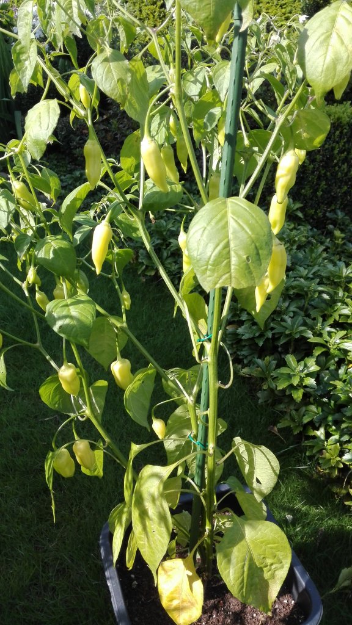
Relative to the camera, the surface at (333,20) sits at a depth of 77.3 cm.
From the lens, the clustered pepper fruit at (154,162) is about 90.5 cm away.
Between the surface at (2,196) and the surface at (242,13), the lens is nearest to the surface at (242,13).
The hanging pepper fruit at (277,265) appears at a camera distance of 91.0 cm.
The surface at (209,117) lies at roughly 98.3 cm from the camera.
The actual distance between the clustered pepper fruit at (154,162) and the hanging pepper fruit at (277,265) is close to 19.1 cm.
